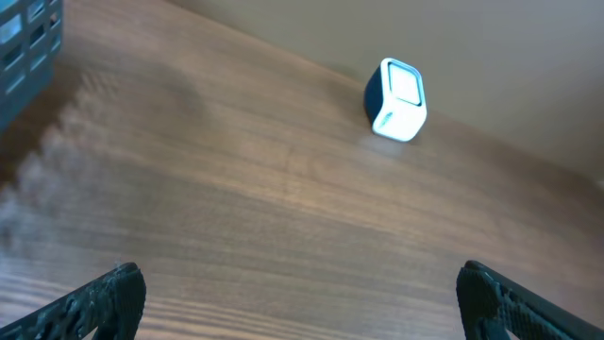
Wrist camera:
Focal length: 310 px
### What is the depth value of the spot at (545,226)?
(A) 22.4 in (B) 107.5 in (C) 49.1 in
A

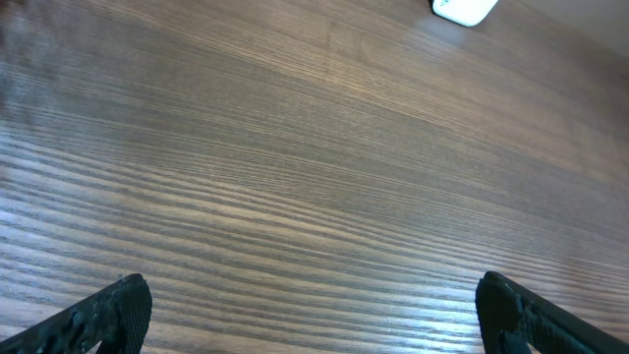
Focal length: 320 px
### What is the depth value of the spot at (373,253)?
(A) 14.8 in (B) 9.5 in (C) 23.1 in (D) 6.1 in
B

